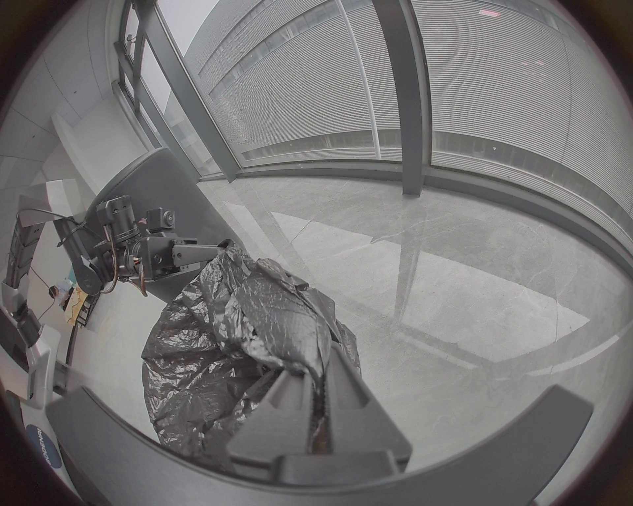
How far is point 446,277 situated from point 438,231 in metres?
0.146

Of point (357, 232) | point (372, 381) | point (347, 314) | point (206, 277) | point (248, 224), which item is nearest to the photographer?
point (206, 277)

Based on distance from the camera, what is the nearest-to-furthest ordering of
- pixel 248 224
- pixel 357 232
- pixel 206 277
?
pixel 206 277, pixel 357 232, pixel 248 224

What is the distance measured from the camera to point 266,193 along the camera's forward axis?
90.9 centimetres

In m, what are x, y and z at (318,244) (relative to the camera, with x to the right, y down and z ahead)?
(0.010, -0.028, 0.522)

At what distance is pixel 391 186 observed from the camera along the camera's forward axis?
600mm

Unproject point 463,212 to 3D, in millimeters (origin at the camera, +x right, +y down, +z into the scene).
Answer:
(448, -124, 411)

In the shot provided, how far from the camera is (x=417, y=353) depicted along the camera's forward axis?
262mm

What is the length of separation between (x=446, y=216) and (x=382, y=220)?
0.199m

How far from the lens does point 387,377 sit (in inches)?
10.05

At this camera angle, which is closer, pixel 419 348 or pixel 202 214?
pixel 419 348

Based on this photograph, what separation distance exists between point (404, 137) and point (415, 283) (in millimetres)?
414

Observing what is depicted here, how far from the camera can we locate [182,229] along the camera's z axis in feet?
1.054

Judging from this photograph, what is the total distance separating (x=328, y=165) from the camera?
784mm

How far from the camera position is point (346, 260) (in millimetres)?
453

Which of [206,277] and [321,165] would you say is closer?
[206,277]

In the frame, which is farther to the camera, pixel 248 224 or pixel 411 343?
pixel 248 224

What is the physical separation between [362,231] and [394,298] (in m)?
0.229

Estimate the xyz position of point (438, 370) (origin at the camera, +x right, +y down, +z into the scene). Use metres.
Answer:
(0.221, 0.209, 0.228)

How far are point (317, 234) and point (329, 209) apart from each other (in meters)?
0.132

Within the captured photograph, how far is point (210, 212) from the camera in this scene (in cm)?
40.7

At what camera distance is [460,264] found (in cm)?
33.0

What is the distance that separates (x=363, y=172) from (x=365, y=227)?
1.049 feet
